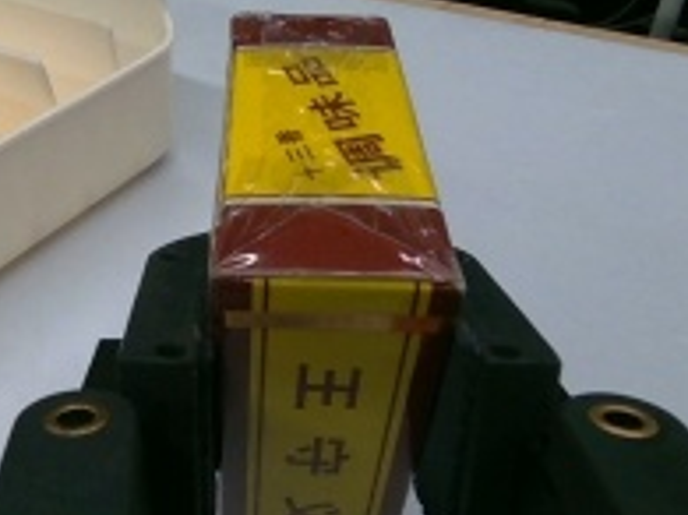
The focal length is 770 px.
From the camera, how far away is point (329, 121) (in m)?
0.100

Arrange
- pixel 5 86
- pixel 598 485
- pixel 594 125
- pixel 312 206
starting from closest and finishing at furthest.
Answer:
1. pixel 598 485
2. pixel 312 206
3. pixel 5 86
4. pixel 594 125

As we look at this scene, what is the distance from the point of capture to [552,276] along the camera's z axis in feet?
0.841

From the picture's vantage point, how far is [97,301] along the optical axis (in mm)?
237

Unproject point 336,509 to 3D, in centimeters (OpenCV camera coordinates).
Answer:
(-0.1, 3.1, 9.5)

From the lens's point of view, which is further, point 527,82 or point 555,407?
point 527,82

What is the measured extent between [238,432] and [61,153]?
17.8cm

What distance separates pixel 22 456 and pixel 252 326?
2.7 cm

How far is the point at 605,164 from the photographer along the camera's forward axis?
0.307m

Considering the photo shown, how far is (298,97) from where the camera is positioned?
0.106m

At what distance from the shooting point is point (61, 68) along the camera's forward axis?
27.0 centimetres

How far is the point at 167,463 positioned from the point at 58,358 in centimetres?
15.8

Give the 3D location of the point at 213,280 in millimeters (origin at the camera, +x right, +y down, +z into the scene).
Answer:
(-13, 2, 78)

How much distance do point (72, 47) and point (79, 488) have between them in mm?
237

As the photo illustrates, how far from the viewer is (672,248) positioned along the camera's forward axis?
27.0cm

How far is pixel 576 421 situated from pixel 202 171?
24.1 centimetres

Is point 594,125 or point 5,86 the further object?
point 594,125

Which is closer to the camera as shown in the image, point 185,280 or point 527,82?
point 185,280

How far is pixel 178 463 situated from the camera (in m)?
0.076

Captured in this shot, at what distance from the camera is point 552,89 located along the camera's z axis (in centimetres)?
35.1

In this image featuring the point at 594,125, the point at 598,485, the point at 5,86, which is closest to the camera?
the point at 598,485

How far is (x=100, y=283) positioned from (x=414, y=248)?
0.602 ft

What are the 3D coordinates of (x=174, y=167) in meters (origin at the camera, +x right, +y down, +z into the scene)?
(-0.067, -0.035, 0.296)
